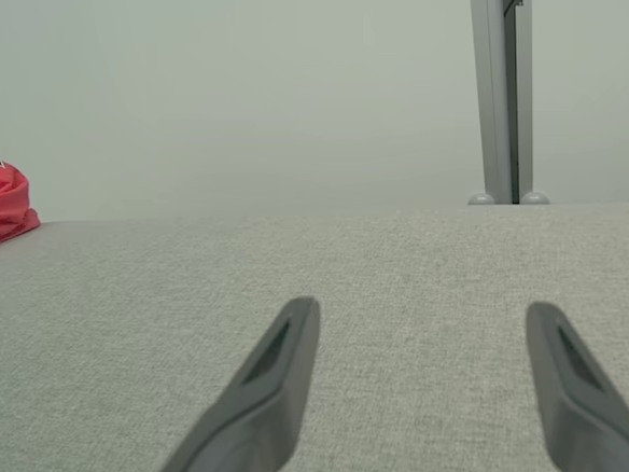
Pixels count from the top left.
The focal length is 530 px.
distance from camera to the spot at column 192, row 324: 31.8 cm
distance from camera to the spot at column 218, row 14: 71.9 cm
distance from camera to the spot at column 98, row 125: 88.4 cm
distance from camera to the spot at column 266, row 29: 70.1 cm
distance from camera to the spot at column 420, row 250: 34.0 cm
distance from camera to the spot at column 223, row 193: 85.4 cm
